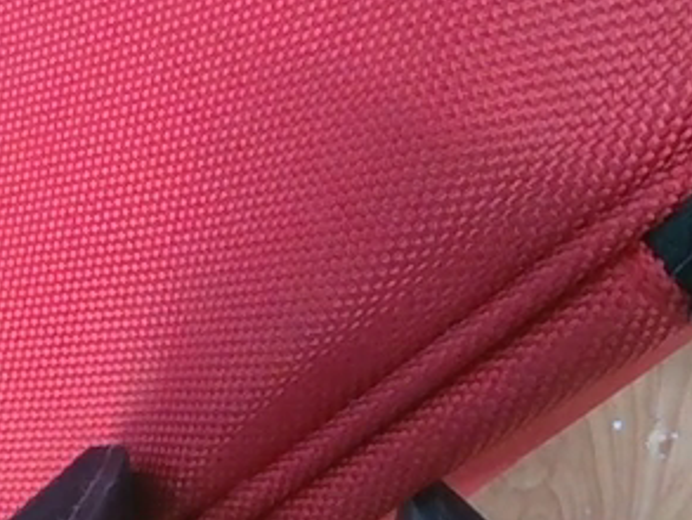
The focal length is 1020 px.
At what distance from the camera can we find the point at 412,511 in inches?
4.76

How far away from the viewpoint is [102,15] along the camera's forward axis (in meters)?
0.138

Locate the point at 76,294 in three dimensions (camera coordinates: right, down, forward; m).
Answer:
(-0.038, 0.005, 0.140)

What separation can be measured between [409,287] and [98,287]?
0.148 feet

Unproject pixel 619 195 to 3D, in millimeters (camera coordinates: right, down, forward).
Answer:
(29, -7, 112)

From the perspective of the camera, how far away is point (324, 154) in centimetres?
12.4

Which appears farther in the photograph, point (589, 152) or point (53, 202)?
point (53, 202)

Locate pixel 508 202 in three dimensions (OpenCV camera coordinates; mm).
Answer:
(18, -6, 115)

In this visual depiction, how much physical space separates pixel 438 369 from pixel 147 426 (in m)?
0.041

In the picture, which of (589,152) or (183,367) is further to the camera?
(183,367)

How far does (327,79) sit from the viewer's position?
0.406ft

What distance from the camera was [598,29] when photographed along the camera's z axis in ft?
0.363

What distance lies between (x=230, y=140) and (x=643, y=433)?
10.9cm

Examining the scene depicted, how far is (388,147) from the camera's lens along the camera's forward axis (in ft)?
0.396

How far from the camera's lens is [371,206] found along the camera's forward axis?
12.2cm

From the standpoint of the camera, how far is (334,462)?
129 millimetres

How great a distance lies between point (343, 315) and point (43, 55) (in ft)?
0.189

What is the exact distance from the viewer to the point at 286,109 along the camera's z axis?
126 mm

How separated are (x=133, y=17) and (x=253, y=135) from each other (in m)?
0.025
